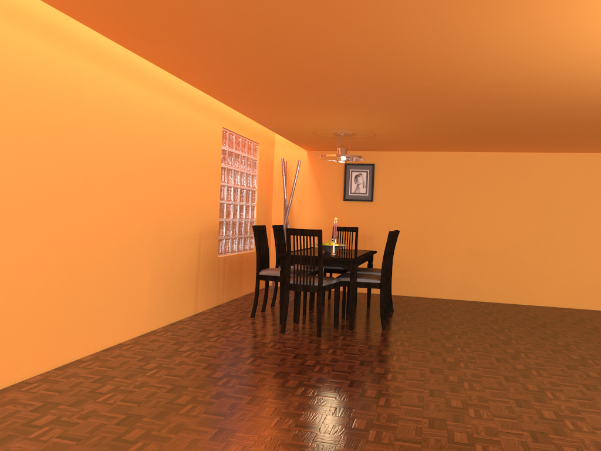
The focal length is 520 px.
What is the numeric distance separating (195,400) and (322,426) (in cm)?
64

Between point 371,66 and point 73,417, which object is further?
point 371,66

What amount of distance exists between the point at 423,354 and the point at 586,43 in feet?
6.86

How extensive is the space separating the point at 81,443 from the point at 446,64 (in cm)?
243

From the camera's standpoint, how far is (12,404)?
2.32 metres

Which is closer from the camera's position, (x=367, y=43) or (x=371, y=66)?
(x=367, y=43)

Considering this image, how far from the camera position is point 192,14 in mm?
2173

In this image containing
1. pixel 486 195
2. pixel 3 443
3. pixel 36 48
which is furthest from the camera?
pixel 486 195

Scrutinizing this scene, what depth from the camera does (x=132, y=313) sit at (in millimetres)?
3592

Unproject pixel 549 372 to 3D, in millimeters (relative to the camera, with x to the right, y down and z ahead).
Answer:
(1523, 897, 3189)

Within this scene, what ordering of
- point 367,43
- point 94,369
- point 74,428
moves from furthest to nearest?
point 94,369, point 367,43, point 74,428

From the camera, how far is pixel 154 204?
12.5 feet

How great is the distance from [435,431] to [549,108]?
251 centimetres

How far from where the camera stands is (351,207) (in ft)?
20.8

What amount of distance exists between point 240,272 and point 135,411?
331cm

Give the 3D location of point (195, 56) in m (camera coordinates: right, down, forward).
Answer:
(-0.55, -0.89, 2.75)

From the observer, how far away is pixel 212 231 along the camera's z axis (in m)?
4.83

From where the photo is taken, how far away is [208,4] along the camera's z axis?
2.07m

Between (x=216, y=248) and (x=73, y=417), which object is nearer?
(x=73, y=417)

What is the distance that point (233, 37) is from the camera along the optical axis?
2441mm

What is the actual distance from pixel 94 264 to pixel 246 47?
1602mm

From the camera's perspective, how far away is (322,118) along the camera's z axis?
4328 millimetres

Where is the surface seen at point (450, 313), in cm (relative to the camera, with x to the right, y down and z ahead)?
(148, 86, 512)
